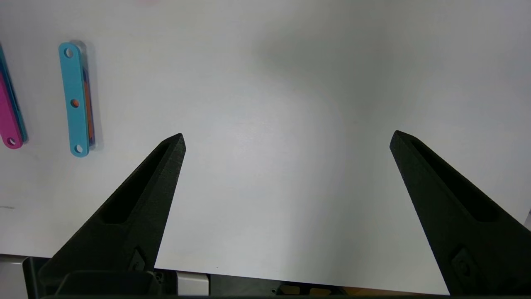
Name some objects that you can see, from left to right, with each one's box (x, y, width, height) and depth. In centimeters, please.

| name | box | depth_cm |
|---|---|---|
| pink plastic strip | [0, 73, 23, 76] | 29.4 |
| blue plastic strip | [0, 47, 28, 95] | 28.3 |
| blue plastic strip | [58, 42, 31, 115] | 26.7 |

